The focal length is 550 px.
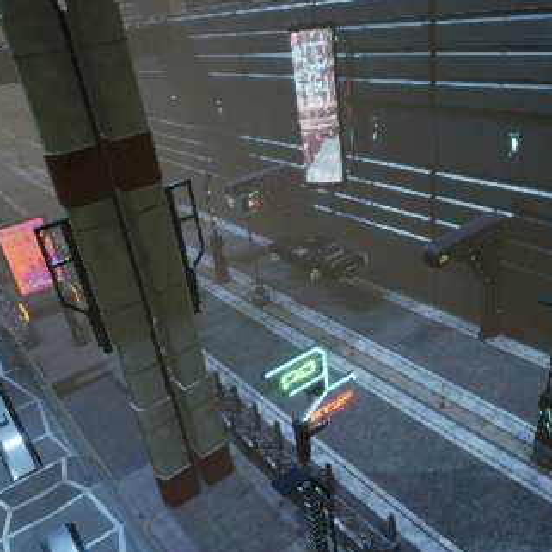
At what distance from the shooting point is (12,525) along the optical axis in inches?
459

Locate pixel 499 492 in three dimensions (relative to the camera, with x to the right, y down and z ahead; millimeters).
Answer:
(6062, 5887, 14454)

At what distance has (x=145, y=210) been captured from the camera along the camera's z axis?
1246cm

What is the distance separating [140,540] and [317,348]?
17.1ft

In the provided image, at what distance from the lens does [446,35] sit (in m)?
18.1

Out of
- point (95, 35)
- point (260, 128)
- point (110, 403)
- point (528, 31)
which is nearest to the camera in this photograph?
point (95, 35)

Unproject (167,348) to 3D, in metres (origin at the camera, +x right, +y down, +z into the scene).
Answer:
(-2.81, 1.93, 14.41)

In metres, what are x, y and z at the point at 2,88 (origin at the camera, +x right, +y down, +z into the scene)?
(-35.86, -24.44, 74.72)

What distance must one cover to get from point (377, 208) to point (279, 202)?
6.21 meters

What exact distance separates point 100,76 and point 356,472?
12227 mm

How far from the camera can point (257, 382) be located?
2034 cm

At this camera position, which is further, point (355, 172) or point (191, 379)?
point (355, 172)

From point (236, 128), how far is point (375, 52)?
1169 cm

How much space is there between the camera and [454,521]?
13851mm

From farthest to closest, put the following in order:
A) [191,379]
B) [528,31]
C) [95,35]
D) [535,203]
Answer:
[535,203] > [528,31] > [191,379] > [95,35]

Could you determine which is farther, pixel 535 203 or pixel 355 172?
pixel 355 172

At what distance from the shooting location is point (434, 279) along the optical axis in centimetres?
2284

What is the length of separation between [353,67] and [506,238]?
8.97 metres

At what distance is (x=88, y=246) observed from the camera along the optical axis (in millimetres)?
11971

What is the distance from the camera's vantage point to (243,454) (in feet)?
56.1

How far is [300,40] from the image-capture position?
23952 millimetres

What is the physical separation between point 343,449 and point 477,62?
12.9m

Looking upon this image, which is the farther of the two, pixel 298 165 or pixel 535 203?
pixel 298 165
